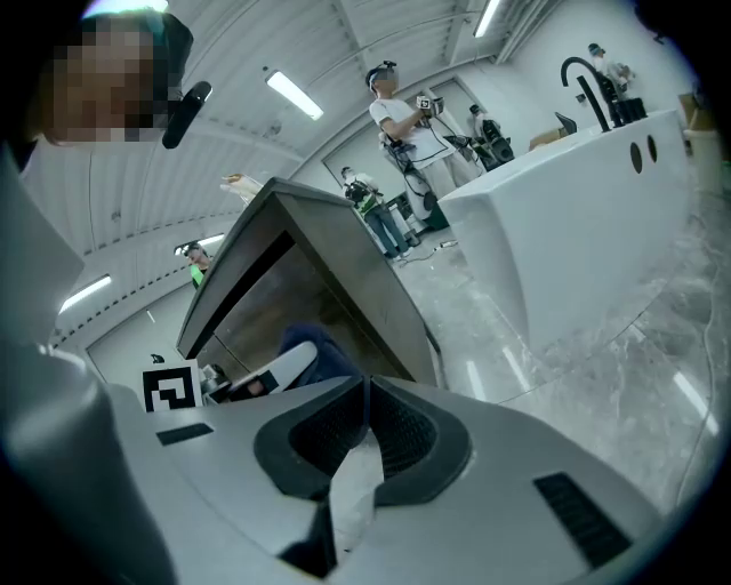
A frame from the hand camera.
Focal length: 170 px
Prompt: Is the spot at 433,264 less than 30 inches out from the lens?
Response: No.

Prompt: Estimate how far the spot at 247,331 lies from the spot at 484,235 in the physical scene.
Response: 27.9 inches.

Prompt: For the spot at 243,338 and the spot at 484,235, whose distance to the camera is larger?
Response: The spot at 484,235.

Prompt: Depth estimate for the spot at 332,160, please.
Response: 123.0 inches.

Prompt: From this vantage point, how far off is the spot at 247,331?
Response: 12.5 inches.

